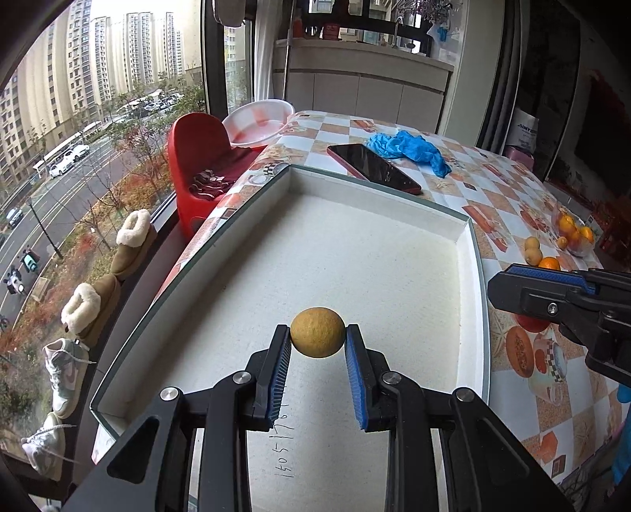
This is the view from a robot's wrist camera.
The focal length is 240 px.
Does moving the phone at (x=362, y=162) to where the round brown fruit at (x=316, y=331) is mean moving it farther from the camera or closer to the camera? closer
Would carrying the round brown fruit at (x=316, y=331) to the tray at (x=393, y=260) move it farther from the camera or closer to the camera? farther
Which vertical direction in the frame gets the round brown fruit at (x=316, y=331) over to the phone at (x=362, y=162)? up
Given a maximum jaw aperture of 5 cm, is the round brown fruit at (x=316, y=331) narrow enough to be grasped between the jaws? yes
If the robot picked up the phone at (x=362, y=162), which way would it have to carry it in the image to reach the tray at (x=393, y=260), down or up? down
